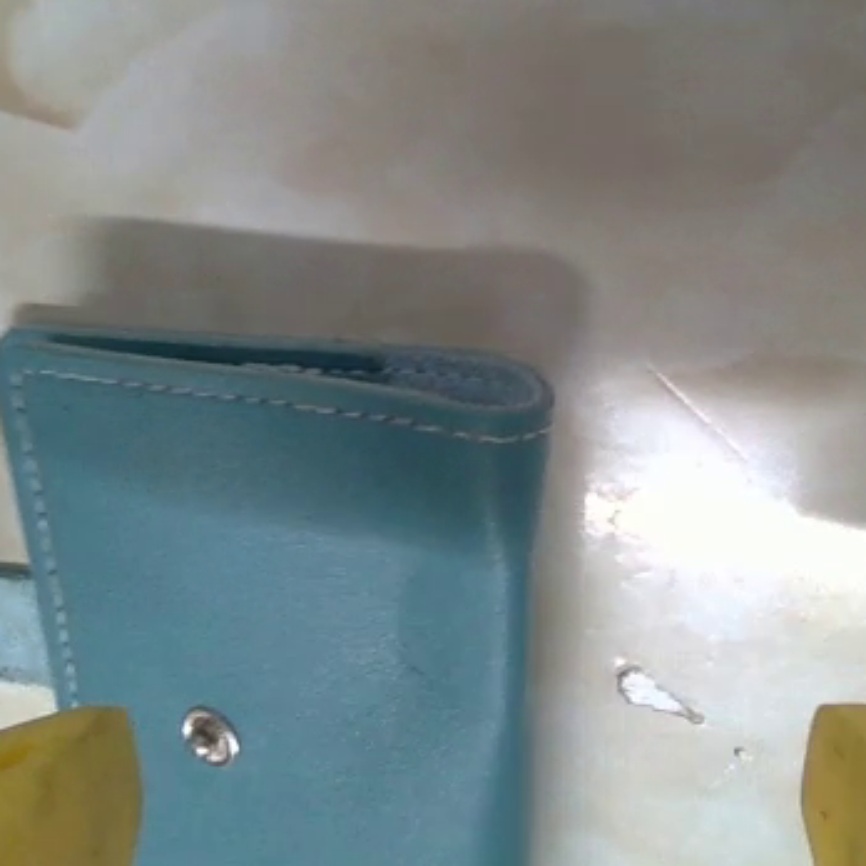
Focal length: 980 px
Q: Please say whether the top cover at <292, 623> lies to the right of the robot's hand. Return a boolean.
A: False
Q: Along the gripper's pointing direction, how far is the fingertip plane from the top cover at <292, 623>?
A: 0.026m
